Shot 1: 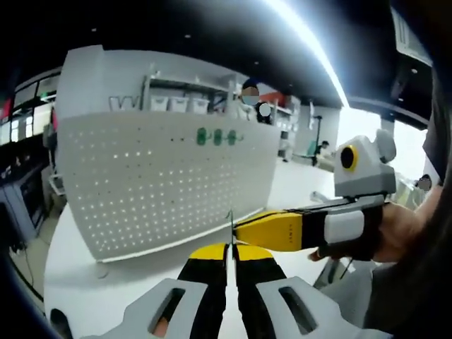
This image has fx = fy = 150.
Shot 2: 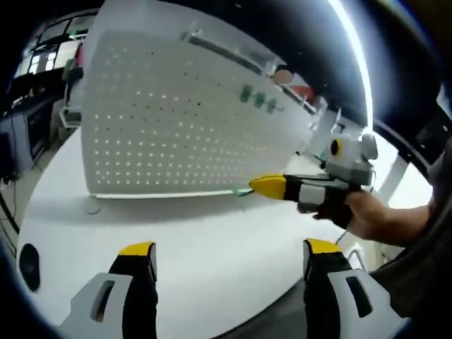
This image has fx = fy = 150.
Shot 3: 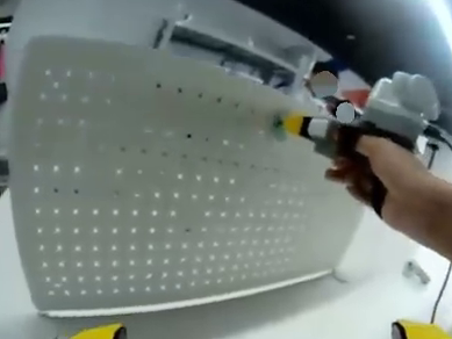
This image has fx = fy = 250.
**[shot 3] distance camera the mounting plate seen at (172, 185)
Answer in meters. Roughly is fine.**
0.31 meters

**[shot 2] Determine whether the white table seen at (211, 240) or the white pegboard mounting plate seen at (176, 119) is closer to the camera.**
the white pegboard mounting plate

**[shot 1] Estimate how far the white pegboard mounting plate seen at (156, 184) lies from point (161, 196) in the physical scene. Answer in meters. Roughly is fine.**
0.03 meters

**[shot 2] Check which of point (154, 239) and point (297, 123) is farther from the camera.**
point (297, 123)

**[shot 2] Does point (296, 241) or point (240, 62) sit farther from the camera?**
point (240, 62)

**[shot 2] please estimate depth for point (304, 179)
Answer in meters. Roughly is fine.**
0.20 meters

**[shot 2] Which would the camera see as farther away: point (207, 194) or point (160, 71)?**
point (207, 194)

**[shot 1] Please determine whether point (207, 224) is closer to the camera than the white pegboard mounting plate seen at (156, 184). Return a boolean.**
false

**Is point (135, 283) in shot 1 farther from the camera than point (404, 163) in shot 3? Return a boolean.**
true

